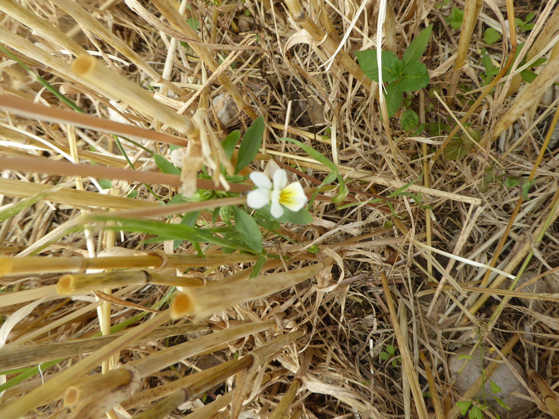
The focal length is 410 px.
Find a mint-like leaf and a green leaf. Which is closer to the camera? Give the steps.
Mint-like leaf: pixel (387, 65), depth: about 19.7 cm
Green leaf: pixel (250, 144), depth: about 13.7 cm
Comparison: 13.7 < 19.7
Answer: green leaf
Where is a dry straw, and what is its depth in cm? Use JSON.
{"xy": [240, 291], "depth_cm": 10.8}
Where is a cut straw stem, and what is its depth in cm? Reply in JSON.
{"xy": [179, 353], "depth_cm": 13.8}
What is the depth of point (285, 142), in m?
0.244
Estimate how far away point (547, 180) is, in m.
0.218
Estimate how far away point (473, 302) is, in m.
0.225
